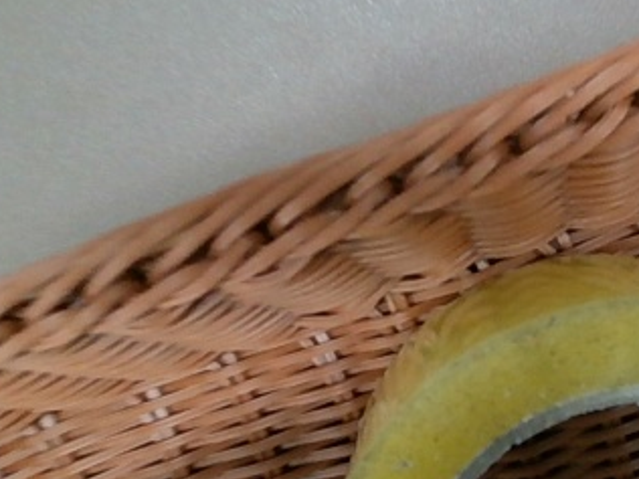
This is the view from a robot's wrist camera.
In this picture, how far from the camera is pixel column 136, row 340?
[a] 6.1 inches
[b] 13.2 inches
[c] 8.9 inches
Answer: [a]
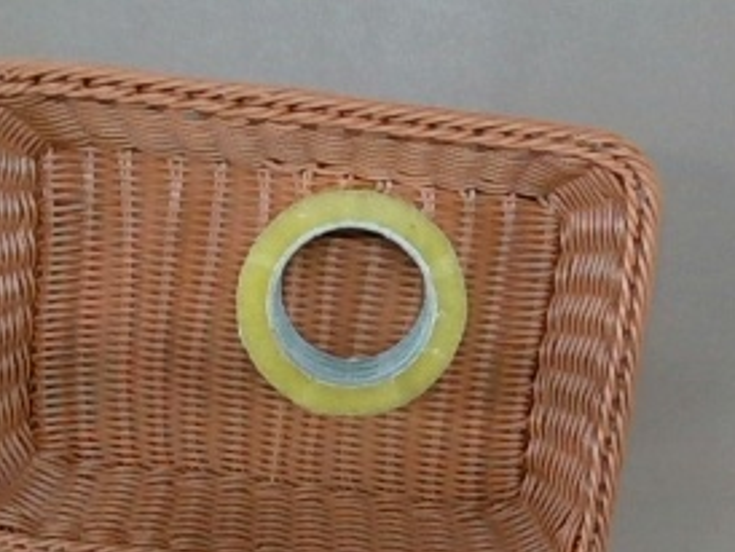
In this picture, how far from the camera is pixel column 202, row 499?
[a] 21.8 inches
[b] 12.1 inches
[c] 6.7 inches
[d] 3.7 inches
Answer: [a]
